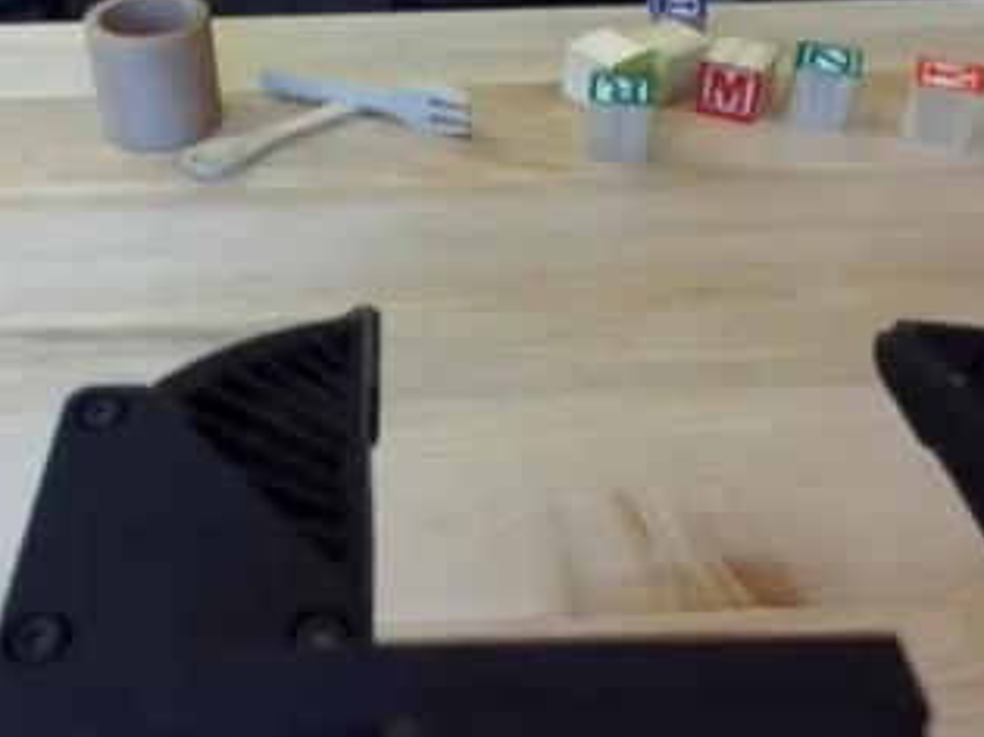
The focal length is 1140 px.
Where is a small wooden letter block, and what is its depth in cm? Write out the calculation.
Location: (948, 85)
Edges: (936, 144), (954, 62)
Size in the image = √((954 − 936)² + (144 − 62)²) = 84 px
Real size ≈ 3.8 cm
Depth = focal length × real size / size in the image = 1140 × 3.8 / 84 = 51.6 cm
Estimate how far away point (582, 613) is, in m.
0.33
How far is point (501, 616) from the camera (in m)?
0.33
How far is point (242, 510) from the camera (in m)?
0.12
